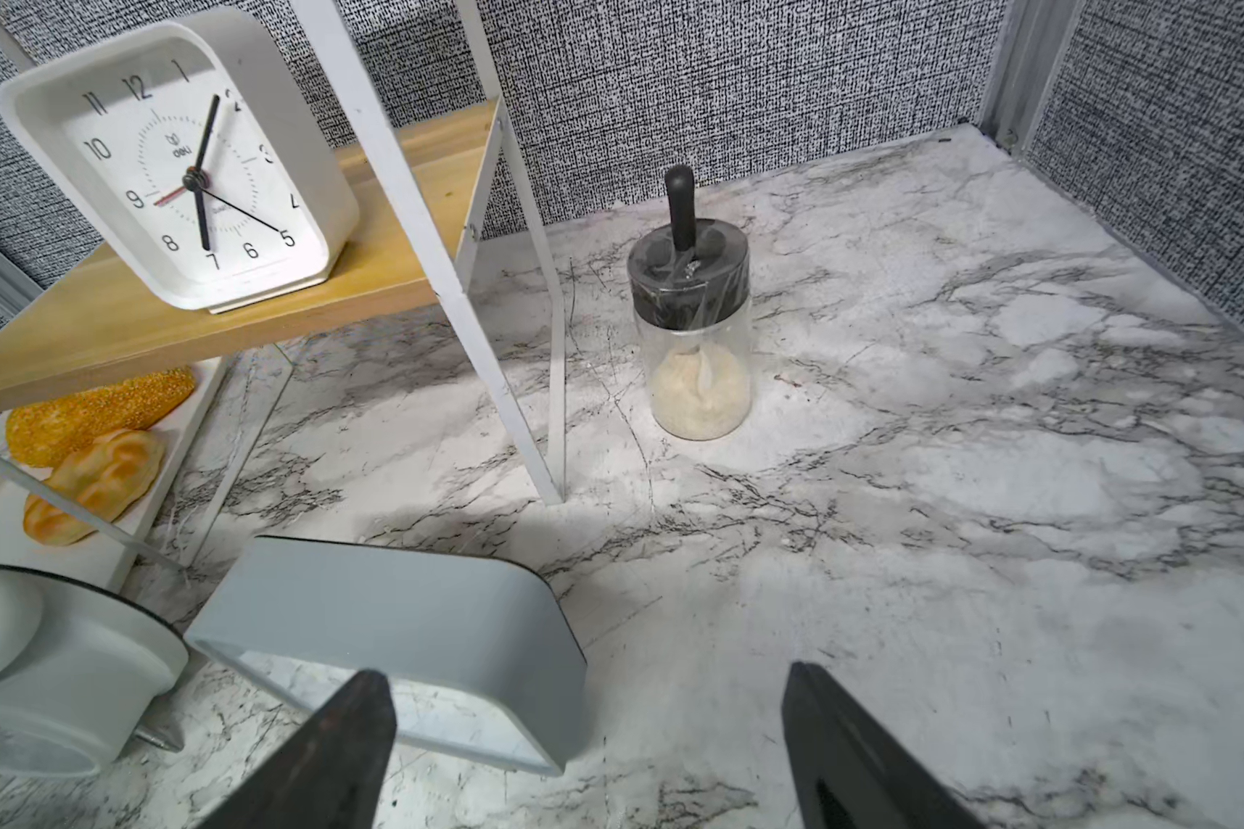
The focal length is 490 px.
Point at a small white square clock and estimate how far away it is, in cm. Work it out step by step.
Pixel: (167, 125)
Edges: (89, 220), (307, 106)
Apparent size = √((307 − 89)² + (220 − 106)²) = 246 px
True size ≈ 9.4 cm
Distance = focal length × true size ÷ apparent size = 490 × 9.4 ÷ 246 = 18.7 cm
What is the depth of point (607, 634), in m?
0.256
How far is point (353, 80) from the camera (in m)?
0.144
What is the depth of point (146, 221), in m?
0.205
